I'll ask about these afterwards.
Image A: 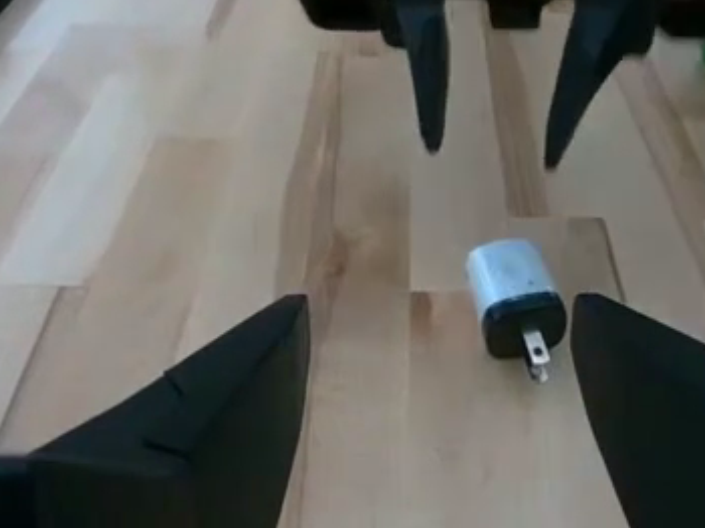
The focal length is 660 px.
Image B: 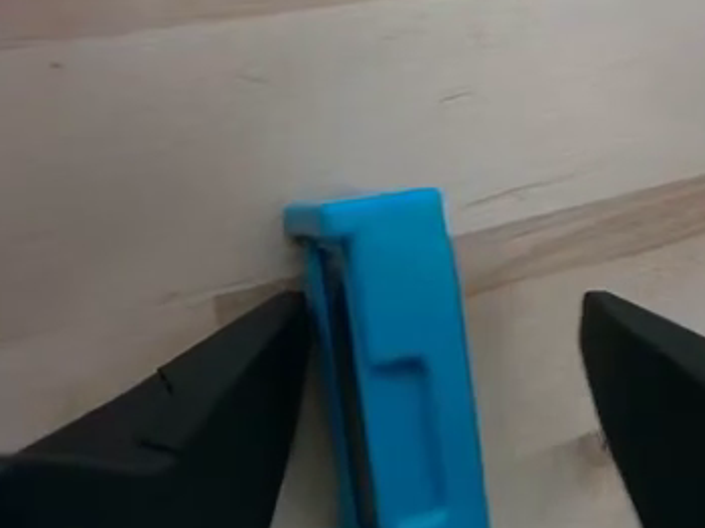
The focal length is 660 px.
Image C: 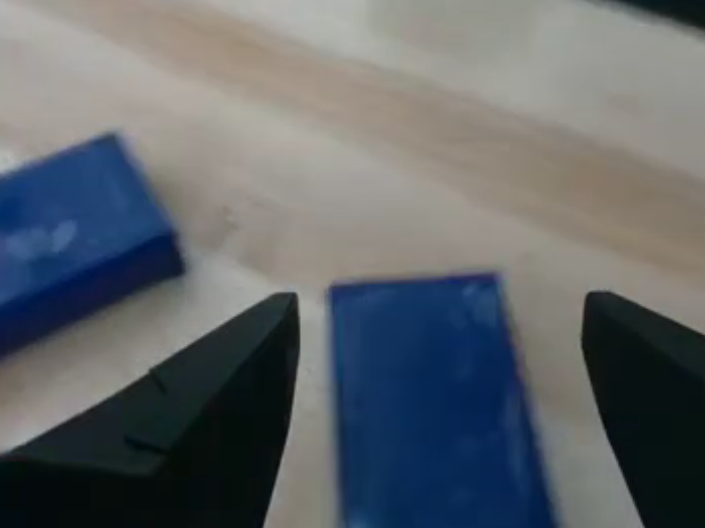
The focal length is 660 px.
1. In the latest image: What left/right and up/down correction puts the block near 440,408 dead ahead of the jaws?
left: 0.001 metres; down: 0.015 metres
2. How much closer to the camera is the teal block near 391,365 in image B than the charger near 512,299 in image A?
0.137 metres
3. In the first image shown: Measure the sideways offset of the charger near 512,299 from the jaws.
right: 0.033 metres
